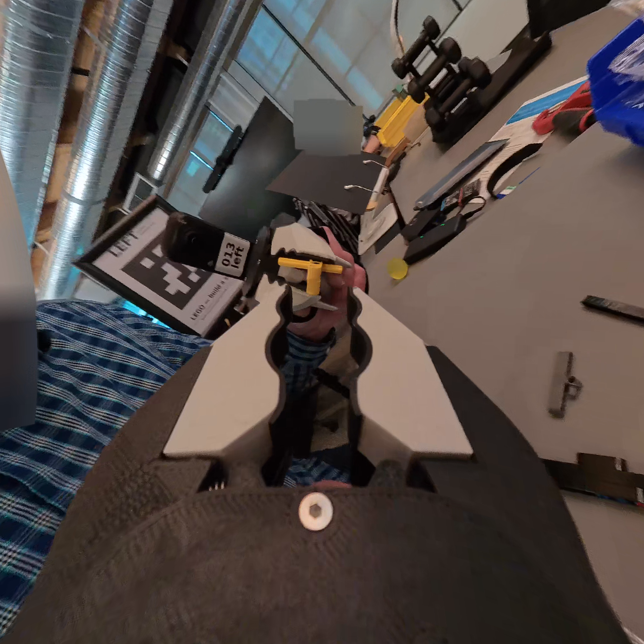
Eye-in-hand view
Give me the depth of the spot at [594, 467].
Around 7.1 in.
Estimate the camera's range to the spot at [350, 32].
144.3 in.
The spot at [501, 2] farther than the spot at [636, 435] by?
Depth difference is 123.9 in.
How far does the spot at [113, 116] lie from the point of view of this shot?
Its depth is about 105.9 in.
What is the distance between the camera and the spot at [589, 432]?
Somewhere near 7.9 in.
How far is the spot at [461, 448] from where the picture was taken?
Its depth is about 2.5 in.
